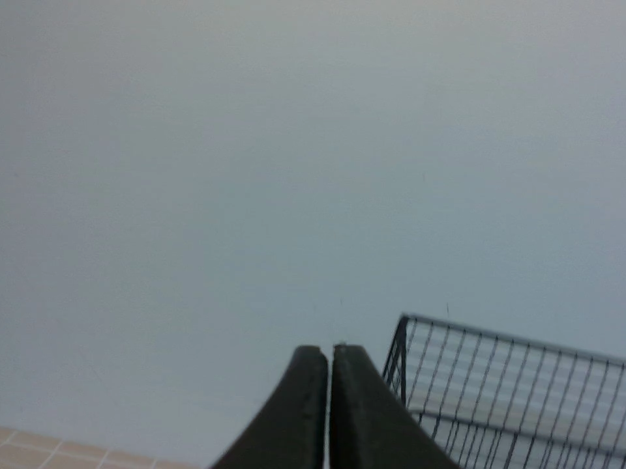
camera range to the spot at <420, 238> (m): 0.583
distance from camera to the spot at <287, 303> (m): 0.591
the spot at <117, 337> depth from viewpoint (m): 0.585
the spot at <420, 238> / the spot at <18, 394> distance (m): 0.426
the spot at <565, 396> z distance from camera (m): 0.601
